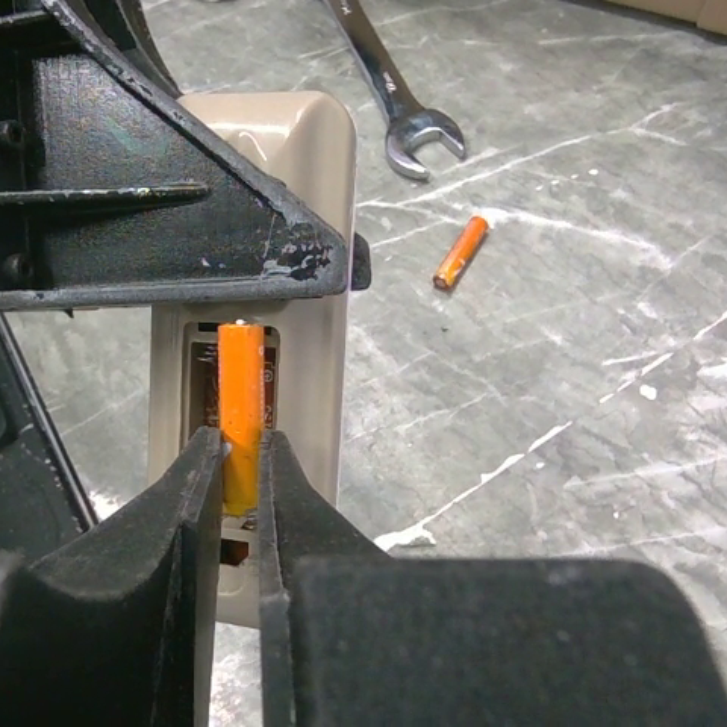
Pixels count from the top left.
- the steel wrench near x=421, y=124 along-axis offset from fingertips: 27.2 centimeters
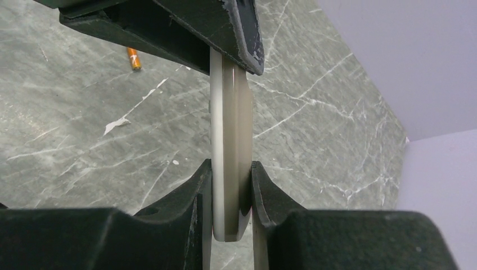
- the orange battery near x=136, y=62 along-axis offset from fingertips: 18.7 centimeters
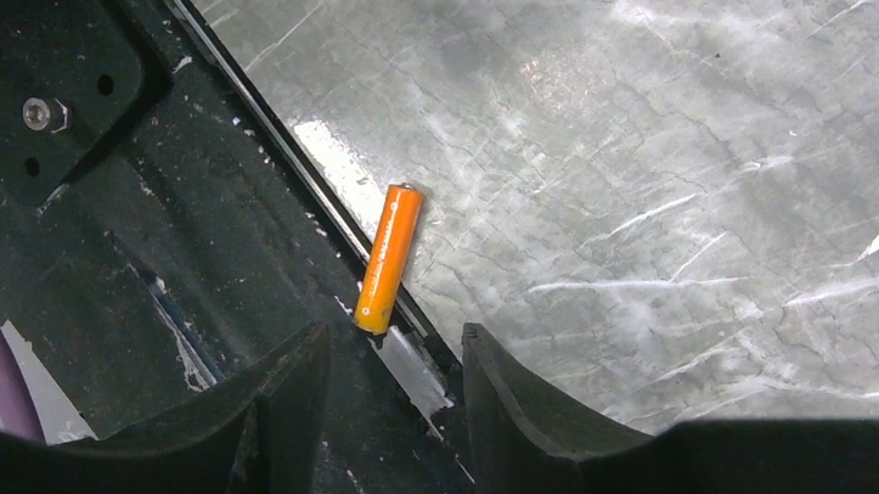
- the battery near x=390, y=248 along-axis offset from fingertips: 1.9 centimeters
